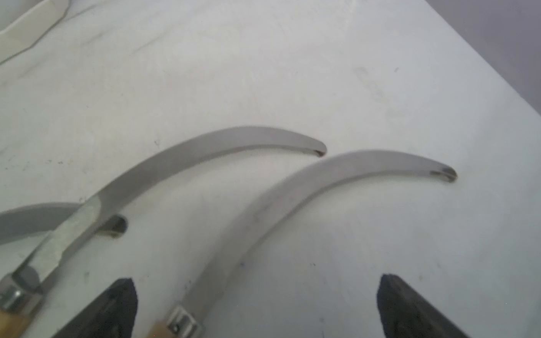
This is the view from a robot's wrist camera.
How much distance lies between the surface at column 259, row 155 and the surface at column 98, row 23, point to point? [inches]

6.8

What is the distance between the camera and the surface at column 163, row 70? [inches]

7.1

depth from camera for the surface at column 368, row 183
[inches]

6.2

